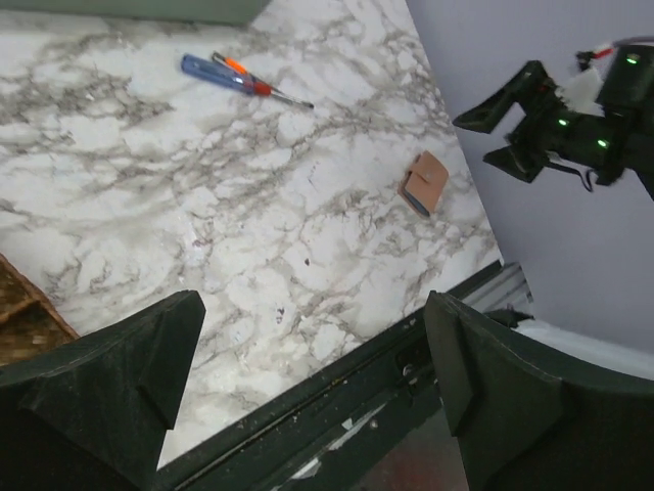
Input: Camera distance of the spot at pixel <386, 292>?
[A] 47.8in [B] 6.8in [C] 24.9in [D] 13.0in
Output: C
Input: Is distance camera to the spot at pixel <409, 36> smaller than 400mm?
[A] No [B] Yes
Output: A
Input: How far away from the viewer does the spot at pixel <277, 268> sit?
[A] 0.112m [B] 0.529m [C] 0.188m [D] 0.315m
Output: B
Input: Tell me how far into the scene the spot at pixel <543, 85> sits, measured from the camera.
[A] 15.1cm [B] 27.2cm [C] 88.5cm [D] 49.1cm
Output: D
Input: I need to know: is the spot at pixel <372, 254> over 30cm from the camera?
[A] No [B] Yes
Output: B
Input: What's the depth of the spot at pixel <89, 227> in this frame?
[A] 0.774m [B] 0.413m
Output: B
